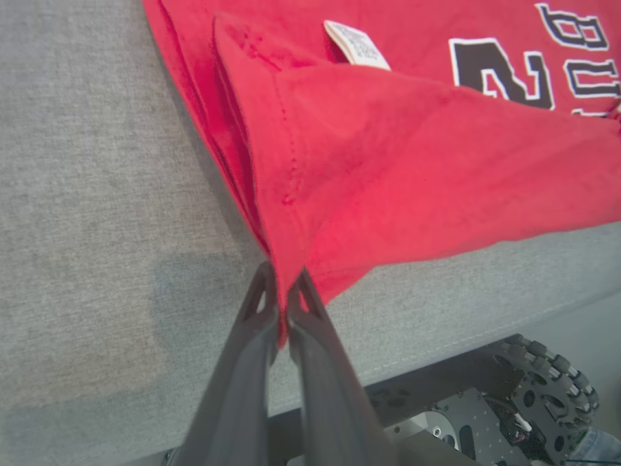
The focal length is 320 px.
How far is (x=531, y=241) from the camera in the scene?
0.662 feet

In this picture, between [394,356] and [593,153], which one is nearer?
[394,356]

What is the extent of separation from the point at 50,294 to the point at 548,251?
10.54 inches

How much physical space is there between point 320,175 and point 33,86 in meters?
0.109

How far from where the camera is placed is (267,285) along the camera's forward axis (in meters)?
0.091

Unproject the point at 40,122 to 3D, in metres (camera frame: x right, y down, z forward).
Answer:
(-0.098, -0.040, 0.108)

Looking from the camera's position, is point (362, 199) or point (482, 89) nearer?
point (362, 199)

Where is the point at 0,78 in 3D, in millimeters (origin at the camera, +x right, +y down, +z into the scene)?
(-111, -56, 104)

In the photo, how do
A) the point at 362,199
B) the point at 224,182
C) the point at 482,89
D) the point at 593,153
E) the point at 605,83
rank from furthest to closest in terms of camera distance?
1. the point at 605,83
2. the point at 593,153
3. the point at 482,89
4. the point at 362,199
5. the point at 224,182

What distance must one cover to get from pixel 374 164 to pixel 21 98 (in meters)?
0.136

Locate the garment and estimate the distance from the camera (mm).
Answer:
(425, 148), 155 mm

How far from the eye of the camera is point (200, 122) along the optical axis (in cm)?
12.1

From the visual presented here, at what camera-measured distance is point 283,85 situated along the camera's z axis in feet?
0.344

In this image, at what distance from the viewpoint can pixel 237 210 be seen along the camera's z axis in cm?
13.2

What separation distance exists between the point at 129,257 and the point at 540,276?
0.234 metres

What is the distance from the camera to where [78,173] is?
0.112m

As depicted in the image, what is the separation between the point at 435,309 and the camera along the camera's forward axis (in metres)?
0.174

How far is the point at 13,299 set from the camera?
0.341ft
